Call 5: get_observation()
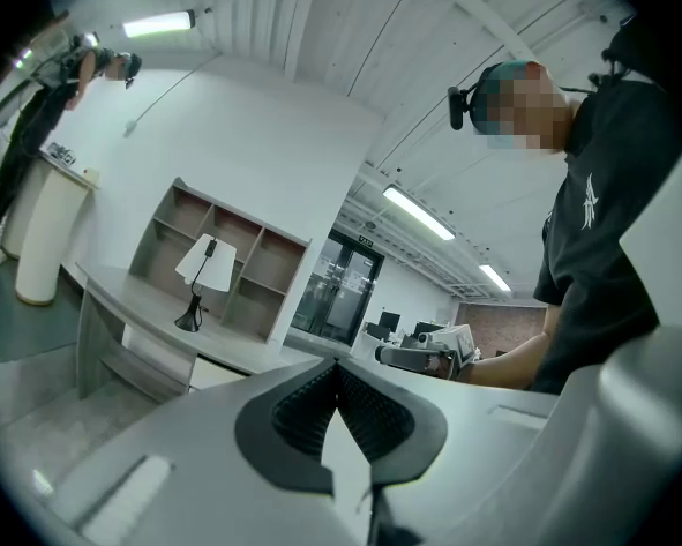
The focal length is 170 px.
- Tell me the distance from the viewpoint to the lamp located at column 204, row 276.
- about 0.48 m
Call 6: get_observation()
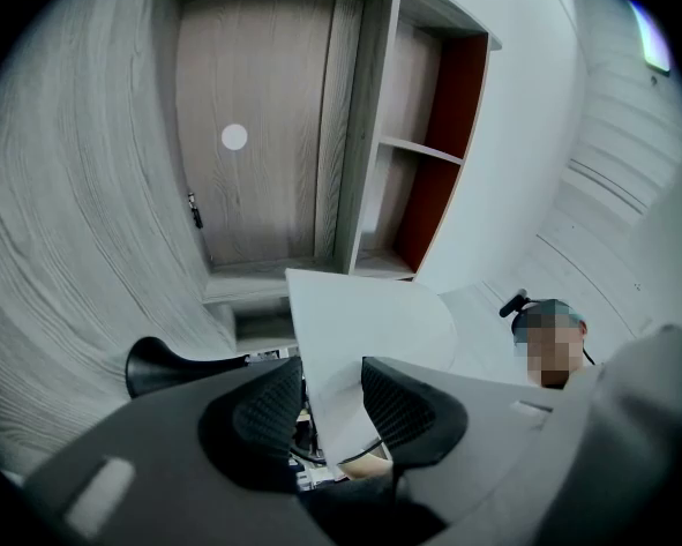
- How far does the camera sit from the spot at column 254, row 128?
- about 0.25 m
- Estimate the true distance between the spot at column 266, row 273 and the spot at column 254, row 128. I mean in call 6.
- about 0.31 m
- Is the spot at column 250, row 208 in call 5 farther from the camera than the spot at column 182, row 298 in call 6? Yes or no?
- yes
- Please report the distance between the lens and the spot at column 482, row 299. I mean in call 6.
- about 1.36 m
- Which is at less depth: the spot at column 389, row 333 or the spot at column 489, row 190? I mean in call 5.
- the spot at column 489, row 190
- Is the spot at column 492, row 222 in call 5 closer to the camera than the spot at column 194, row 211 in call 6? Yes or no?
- no
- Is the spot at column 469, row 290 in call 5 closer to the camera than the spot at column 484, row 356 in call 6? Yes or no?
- no
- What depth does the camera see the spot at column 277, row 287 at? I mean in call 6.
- about 0.37 m
